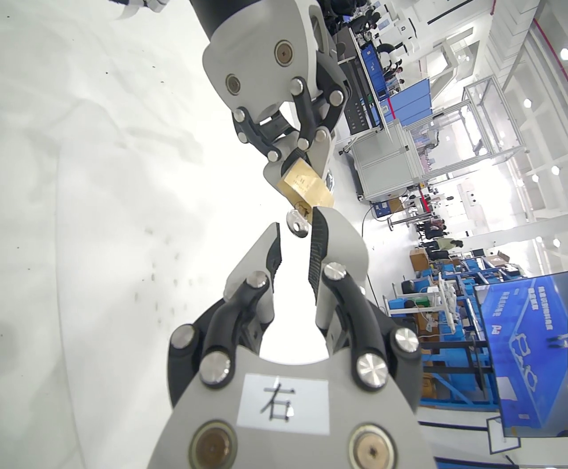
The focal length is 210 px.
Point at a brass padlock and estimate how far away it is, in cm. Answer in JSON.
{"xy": [300, 184], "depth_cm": 14.7}
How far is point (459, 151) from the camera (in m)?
2.75
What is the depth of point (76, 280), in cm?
17.1
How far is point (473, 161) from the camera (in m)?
2.52
